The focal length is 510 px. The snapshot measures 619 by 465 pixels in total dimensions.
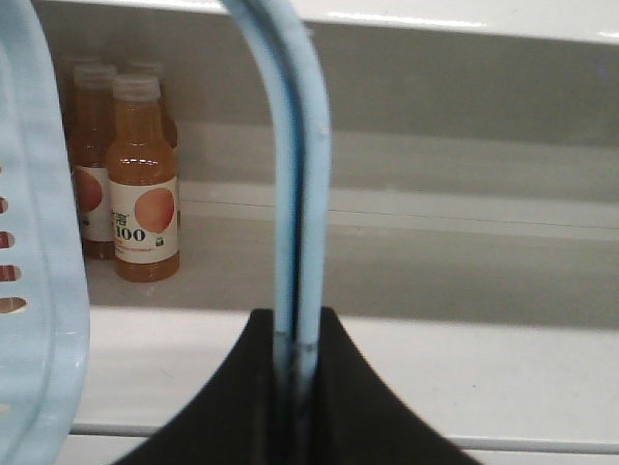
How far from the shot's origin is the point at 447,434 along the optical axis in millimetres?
365

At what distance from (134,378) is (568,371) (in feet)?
1.121

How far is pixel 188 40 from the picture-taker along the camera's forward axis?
536 mm

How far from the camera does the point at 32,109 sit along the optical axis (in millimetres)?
212

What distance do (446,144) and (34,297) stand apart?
50.2 cm

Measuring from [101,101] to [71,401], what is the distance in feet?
1.034

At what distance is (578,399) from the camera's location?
15.82 inches

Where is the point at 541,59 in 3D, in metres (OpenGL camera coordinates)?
(0.256, 0.191, -0.572)

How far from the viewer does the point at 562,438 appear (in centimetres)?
37.2

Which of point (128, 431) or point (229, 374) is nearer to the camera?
point (229, 374)

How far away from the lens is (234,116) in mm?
578

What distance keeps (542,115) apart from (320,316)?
59.1 centimetres

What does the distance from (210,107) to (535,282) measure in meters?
0.398

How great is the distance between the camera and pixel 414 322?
47.2 cm

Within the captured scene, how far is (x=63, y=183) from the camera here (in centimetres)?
22.6

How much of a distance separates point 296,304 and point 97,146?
0.436 m

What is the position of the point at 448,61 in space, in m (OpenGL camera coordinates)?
(0.154, 0.190, -0.572)

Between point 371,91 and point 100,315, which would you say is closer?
point 100,315

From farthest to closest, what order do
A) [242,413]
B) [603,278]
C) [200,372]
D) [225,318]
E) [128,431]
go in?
[603,278], [225,318], [200,372], [128,431], [242,413]

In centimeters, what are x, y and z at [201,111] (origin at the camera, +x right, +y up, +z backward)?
(-12.3, 13.8, -57.9)

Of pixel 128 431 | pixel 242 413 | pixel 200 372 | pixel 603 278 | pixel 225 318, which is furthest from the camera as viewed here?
pixel 603 278

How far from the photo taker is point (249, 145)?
1.959 feet

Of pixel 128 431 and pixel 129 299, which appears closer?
pixel 128 431
